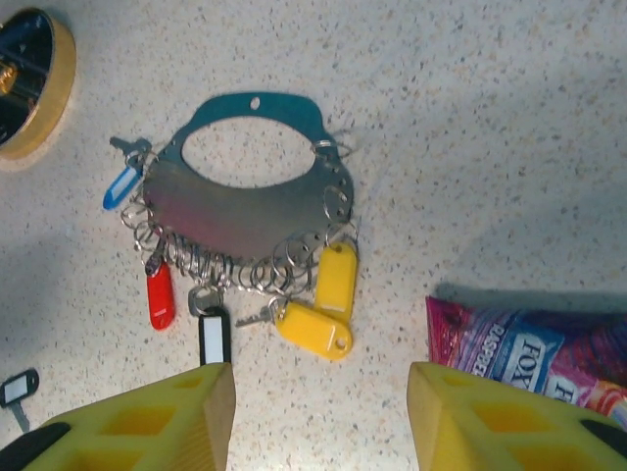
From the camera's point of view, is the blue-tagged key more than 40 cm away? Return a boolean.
False
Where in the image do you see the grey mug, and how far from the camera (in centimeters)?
There isn't a grey mug in this view.
